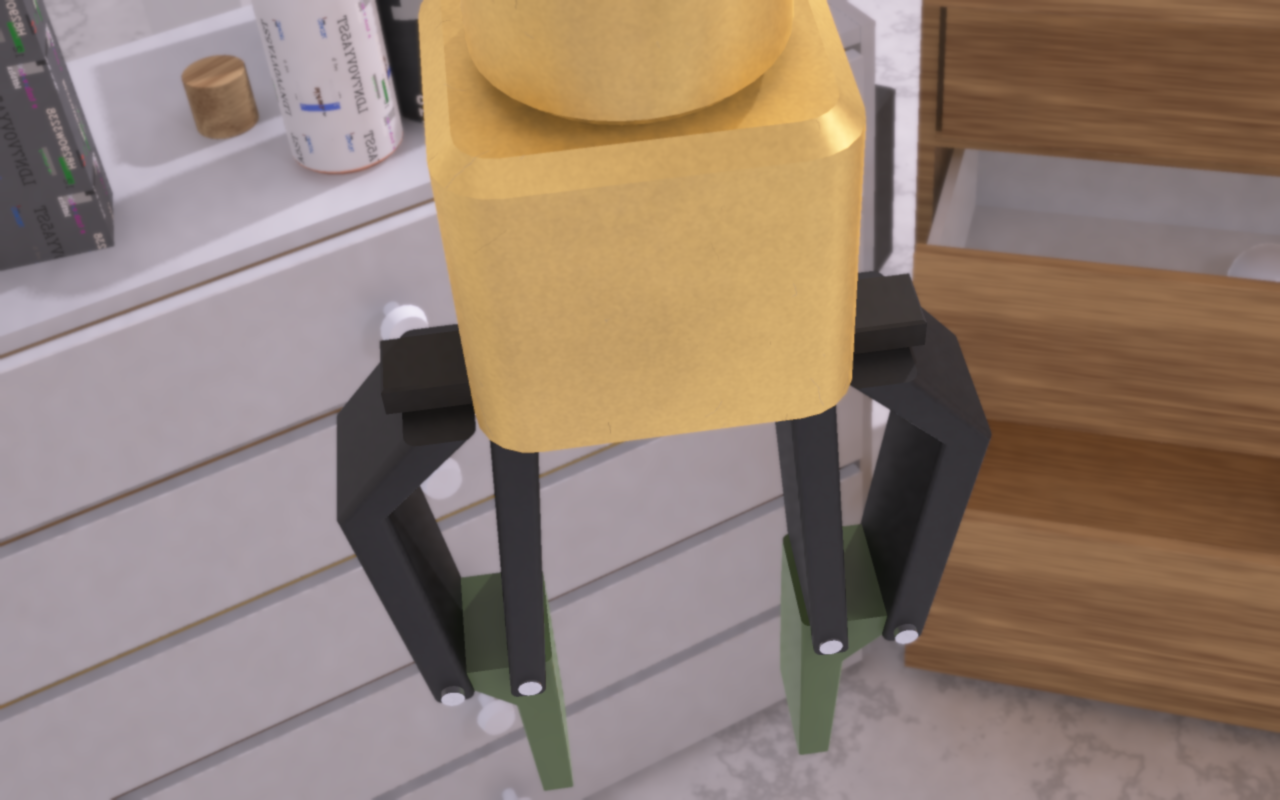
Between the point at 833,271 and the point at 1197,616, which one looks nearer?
the point at 833,271

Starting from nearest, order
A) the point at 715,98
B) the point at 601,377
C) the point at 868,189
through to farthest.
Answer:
the point at 715,98 → the point at 601,377 → the point at 868,189

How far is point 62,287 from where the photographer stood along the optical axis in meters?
0.893

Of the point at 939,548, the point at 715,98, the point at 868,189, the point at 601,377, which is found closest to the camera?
the point at 715,98

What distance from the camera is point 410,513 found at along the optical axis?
0.298 m

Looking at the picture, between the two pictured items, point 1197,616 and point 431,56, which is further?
point 1197,616

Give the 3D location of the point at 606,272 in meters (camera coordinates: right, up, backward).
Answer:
(-0.005, 0.018, -0.226)

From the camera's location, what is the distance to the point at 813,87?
0.723ft

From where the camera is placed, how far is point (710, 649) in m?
1.304

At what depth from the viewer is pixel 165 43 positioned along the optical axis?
1089 mm

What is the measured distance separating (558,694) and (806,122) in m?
0.153

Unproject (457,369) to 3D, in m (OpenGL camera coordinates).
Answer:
(-0.030, 0.005, -0.269)

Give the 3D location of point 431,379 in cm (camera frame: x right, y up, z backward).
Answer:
(-3.4, 0.3, -26.8)

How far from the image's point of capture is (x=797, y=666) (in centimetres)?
33.8

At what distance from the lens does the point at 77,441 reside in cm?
91.0

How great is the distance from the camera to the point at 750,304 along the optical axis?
234mm

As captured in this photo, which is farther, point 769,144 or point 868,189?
point 868,189

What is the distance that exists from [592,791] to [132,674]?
0.441 m

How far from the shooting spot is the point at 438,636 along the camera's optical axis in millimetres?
305

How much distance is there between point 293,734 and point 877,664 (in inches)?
21.08

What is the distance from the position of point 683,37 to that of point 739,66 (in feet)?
0.037

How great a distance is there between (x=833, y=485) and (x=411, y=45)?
2.339ft
